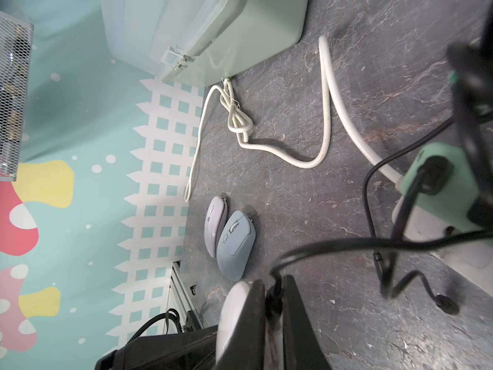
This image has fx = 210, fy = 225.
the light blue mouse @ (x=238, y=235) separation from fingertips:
8.6 in
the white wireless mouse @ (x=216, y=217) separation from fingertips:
12.3 in
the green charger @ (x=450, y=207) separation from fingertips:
3.2 in
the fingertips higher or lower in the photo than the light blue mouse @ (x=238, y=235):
lower
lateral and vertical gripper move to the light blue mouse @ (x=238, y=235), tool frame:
left 2.0 in, then down 4.7 in
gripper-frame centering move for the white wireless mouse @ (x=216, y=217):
left 4.2 in, then down 5.8 in
